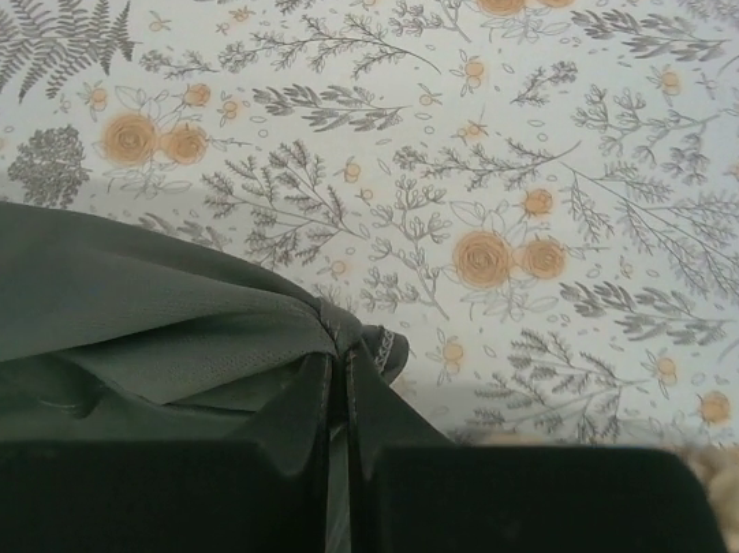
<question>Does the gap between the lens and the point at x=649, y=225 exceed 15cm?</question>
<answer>Yes</answer>
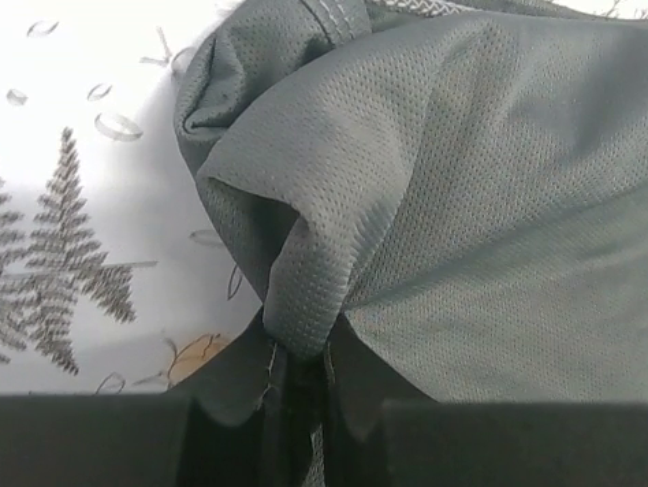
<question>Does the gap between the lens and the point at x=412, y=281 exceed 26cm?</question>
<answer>No</answer>
